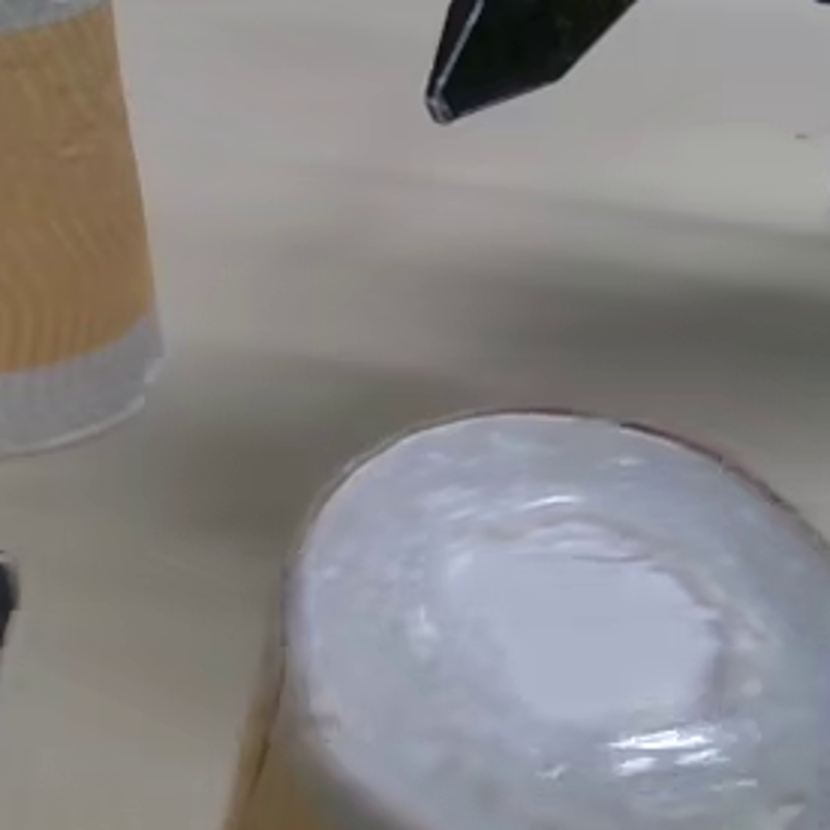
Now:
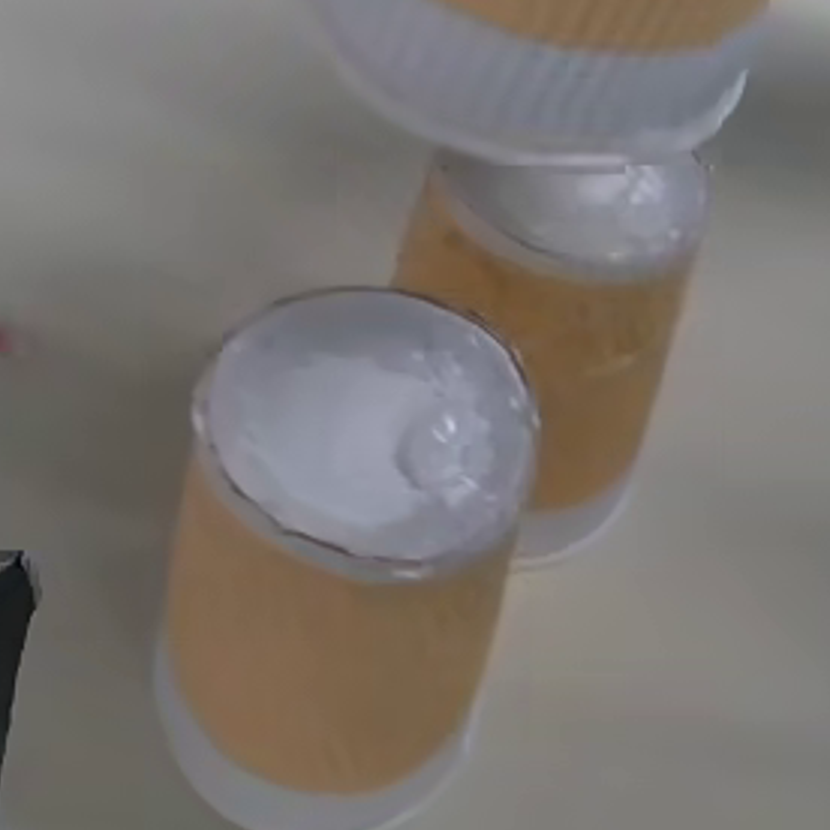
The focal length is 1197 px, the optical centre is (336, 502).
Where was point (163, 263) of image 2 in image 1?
out of view
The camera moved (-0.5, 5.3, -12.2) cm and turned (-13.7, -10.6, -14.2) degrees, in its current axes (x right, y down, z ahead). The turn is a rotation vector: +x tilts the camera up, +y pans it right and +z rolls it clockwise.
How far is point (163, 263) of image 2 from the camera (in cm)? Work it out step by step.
In image 1: out of view, so can't triangulate
Depth by eye ≈ 29.8 cm
